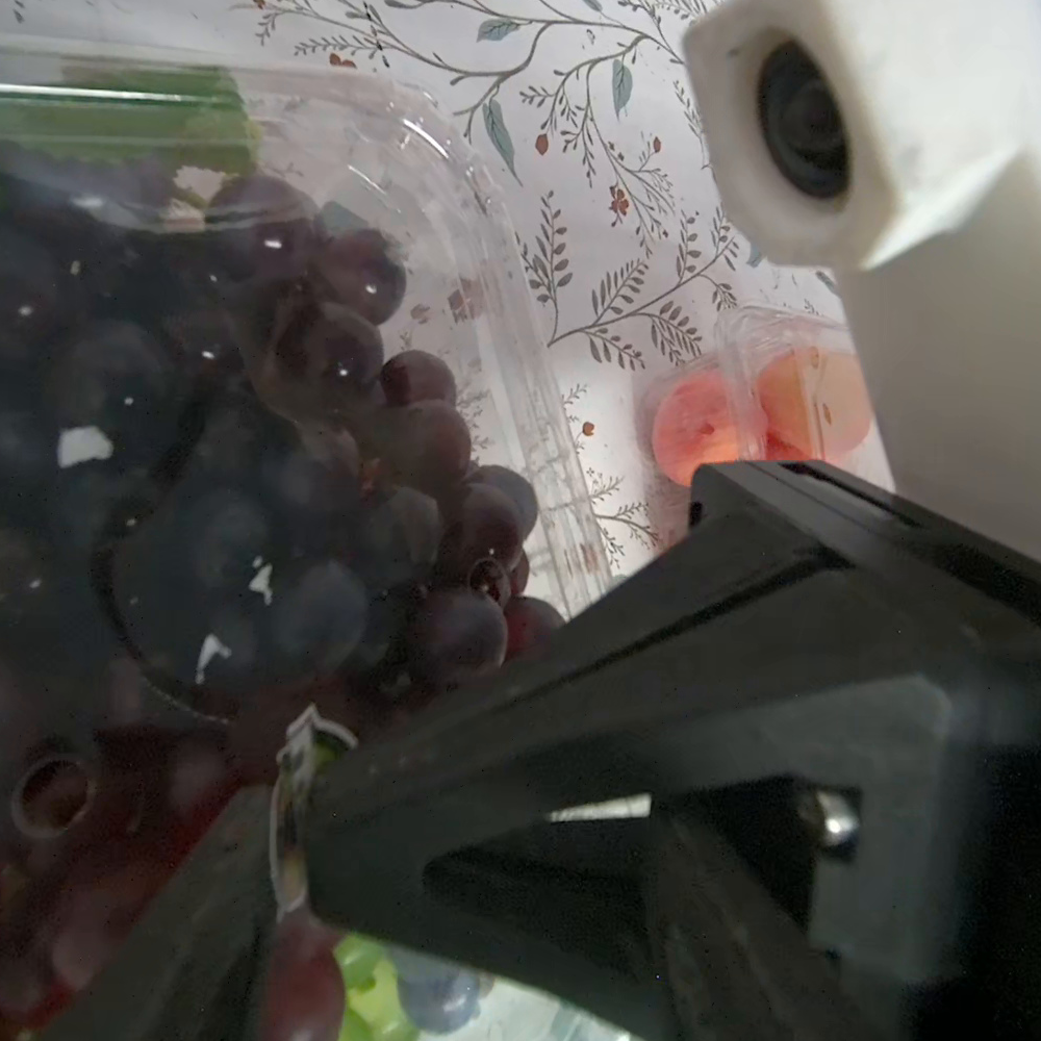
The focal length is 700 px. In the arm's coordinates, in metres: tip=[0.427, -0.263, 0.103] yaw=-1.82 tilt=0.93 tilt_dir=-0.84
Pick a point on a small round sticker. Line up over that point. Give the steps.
Small round sticker: at (298, 784)
Going straight down, the gripper lands at: (478, 822)
Gap right in the image ≈ -0.022 m
Gap up in the image ≈ 0.006 m
Image right, in the arm's axes = (cos(yaw), sin(yaw)) = (cos(-1.82), sin(-1.82)) = (-0.247, -0.969)
Image up, in the arm's axes = (-sin(yaw), cos(yaw)) = (0.969, -0.247)
Move = gap right × image right + gap up × image up = -0.022 × (-0.247, -0.969) + 0.006 × (0.969, -0.247) = (0.011, 0.020) m
Goal = tip + move = (0.427, -0.263) + (0.011, 0.020) = (0.438, -0.243) m
Length of the move = √(0.011² + 0.020²) = 0.023 m
Lined up already (within 0.02 m)? 0.023 ≥ 0.02, so no
